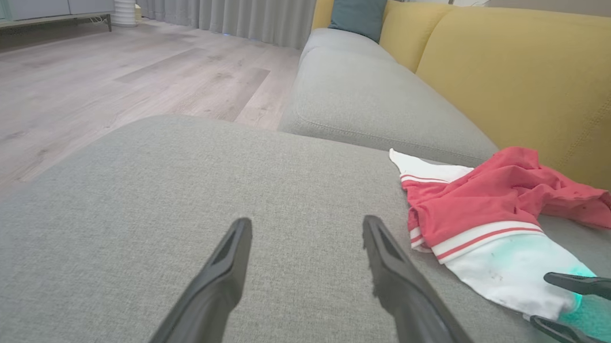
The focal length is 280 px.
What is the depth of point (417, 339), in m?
0.065
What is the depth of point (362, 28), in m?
2.372
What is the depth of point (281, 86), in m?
1.947
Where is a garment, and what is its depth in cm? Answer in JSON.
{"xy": [478, 205], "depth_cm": 28.1}
